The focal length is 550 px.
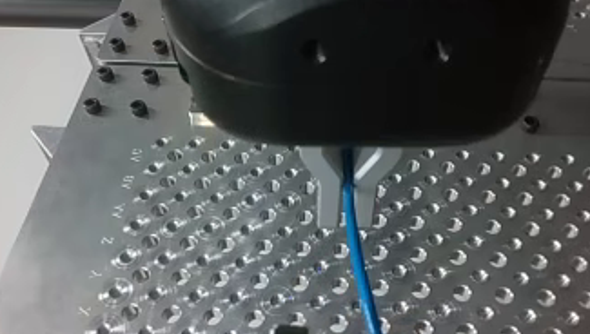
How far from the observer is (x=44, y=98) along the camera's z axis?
4.740ft

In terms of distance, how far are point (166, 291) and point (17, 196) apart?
115.8cm

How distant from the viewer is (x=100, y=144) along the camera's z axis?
0.34 m

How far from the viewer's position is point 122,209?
305mm

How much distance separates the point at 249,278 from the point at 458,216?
0.12 meters

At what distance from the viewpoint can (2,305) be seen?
0.27 meters

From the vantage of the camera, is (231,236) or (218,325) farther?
(231,236)

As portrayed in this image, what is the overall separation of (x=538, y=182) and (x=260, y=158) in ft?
0.52

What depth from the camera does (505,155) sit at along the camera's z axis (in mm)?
323

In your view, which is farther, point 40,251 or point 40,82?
point 40,82

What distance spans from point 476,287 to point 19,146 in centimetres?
133.6

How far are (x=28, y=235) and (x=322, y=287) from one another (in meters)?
0.16

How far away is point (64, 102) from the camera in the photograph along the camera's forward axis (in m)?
1.43

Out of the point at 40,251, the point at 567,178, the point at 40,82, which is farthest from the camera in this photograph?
the point at 40,82

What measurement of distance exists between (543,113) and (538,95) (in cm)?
1.6

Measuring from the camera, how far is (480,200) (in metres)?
0.30

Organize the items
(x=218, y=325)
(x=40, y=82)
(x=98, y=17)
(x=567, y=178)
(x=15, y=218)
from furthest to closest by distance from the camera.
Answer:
(x=40, y=82) > (x=15, y=218) > (x=98, y=17) > (x=567, y=178) > (x=218, y=325)

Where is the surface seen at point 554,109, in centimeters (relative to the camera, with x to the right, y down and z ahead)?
(16.3, -3.6, 34.5)

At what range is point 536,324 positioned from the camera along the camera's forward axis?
0.26 m

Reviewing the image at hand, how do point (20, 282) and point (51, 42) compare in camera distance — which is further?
point (51, 42)

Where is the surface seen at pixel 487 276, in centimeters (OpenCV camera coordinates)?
(9.6, 5.5, 27.3)

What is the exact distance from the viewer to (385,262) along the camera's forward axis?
280 mm

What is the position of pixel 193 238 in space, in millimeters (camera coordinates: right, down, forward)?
(-54, 38, 292)
